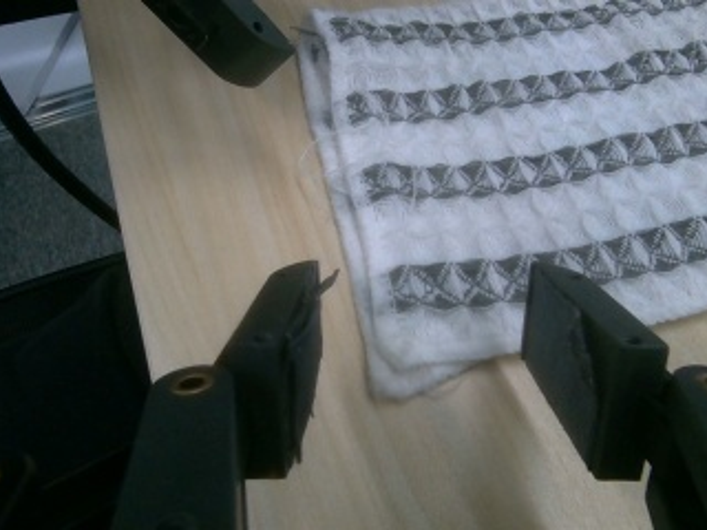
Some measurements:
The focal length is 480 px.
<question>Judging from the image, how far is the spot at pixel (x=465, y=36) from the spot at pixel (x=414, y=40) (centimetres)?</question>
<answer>roughly 2.1 centimetres</answer>
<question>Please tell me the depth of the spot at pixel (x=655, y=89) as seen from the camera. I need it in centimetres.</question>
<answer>roughly 16.6 centimetres</answer>
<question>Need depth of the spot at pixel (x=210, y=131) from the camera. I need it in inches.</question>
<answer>roughly 6.6 inches</answer>
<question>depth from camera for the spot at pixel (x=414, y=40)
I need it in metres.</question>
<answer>roughly 0.180 metres</answer>
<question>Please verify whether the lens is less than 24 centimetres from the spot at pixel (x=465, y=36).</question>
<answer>yes</answer>
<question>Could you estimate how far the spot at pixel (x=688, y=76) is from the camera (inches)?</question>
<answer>roughly 6.6 inches</answer>
